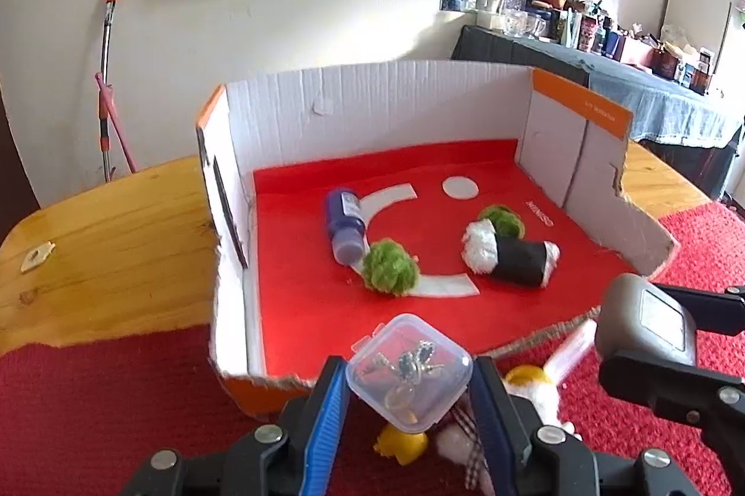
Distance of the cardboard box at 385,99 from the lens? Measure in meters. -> About 0.281m
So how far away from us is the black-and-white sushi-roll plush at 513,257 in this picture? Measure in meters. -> About 0.230m
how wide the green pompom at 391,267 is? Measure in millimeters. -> About 36mm
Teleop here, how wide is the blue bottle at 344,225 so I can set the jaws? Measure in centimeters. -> About 2.6cm
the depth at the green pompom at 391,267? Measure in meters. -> About 0.212m
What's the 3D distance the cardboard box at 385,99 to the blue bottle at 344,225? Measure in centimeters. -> About 12.2cm
